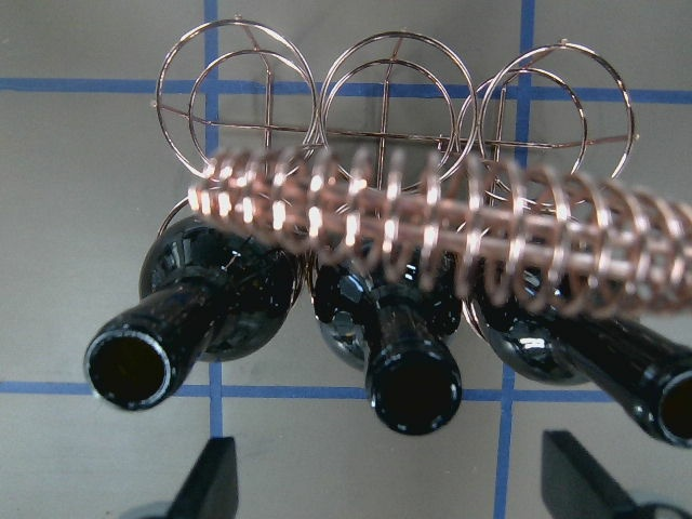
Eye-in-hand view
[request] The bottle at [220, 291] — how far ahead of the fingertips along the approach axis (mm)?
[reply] Only counting the approach direction, the bottle at [220, 291] is forward of the fingertip plane by 31mm.
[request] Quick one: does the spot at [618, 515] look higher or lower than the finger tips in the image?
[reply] The spot at [618, 515] is lower in the image.
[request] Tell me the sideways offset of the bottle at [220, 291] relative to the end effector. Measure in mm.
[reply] Seen from the wrist camera, the bottle at [220, 291] is offset from the fingertips by 60mm left.
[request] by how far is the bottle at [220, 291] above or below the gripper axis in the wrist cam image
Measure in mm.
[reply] For the arm to point straight at the bottle at [220, 291], its up/down shift in the gripper's own frame is 44mm up.
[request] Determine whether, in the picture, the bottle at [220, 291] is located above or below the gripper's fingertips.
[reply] The bottle at [220, 291] appears above the gripper's fingertips in the picture.
